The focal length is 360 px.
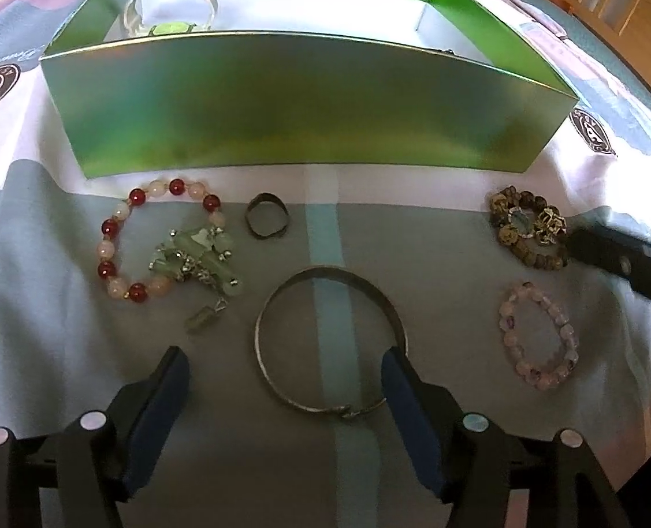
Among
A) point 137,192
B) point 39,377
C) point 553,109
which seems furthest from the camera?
point 553,109

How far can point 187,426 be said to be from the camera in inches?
4.18

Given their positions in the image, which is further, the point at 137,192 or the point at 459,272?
the point at 459,272

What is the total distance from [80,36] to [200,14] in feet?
0.554

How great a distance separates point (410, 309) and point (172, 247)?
101 mm

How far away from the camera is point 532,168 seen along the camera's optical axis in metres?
0.223

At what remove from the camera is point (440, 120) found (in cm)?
15.9

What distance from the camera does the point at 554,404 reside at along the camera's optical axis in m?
0.139

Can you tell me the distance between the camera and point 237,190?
6.15 inches

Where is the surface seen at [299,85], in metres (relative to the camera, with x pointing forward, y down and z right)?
(0.127, -0.070, -0.009)

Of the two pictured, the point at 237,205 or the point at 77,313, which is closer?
the point at 77,313

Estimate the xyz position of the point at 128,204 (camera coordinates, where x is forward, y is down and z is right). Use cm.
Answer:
(13.9, -2.7, -8.7)

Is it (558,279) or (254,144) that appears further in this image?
(558,279)

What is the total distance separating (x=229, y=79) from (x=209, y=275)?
0.075 meters

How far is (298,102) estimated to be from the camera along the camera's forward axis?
0.135 m

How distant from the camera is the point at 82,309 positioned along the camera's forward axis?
11.1cm

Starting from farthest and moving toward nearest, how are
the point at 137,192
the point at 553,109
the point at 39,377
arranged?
the point at 553,109 > the point at 137,192 > the point at 39,377

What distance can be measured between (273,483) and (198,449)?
28 mm

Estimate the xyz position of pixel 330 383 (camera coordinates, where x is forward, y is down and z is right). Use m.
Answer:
(0.126, 0.044, 0.002)

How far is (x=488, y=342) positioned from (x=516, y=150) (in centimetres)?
12.2

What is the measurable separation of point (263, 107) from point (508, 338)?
15.1 cm

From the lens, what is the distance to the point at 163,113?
12.3 centimetres

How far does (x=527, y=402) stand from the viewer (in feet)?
0.451
